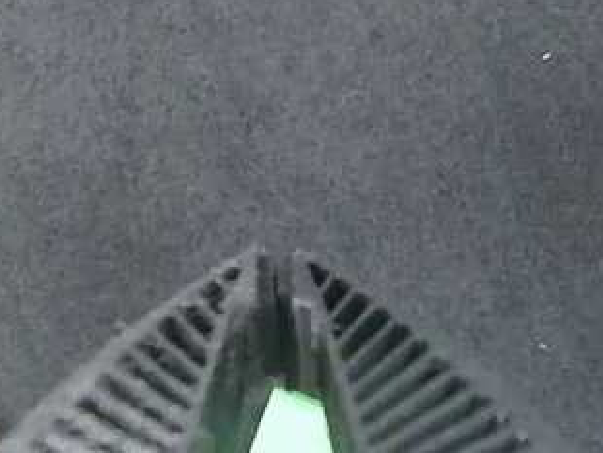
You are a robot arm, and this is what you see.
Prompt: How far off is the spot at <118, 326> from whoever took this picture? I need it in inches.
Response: I'd estimate 7.7 inches.

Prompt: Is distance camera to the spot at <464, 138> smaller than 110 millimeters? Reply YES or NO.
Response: NO

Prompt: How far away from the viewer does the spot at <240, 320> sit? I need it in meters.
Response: It's roughly 0.111 meters from the lens.

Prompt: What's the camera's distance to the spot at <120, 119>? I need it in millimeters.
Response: The spot at <120, 119> sits about 202 millimeters away.

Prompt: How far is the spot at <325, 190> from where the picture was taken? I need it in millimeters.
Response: It's 187 millimeters away.

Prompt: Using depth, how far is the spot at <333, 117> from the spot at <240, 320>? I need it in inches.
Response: ~3.4 inches

